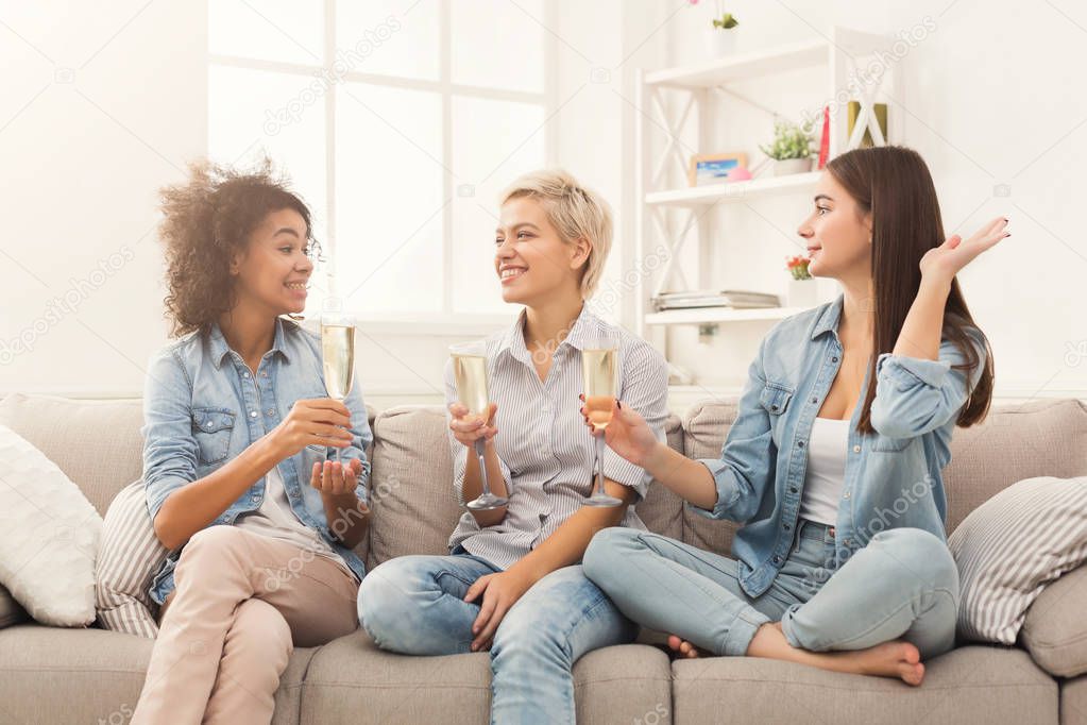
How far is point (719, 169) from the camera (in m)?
3.97
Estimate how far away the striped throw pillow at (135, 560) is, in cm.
197.9
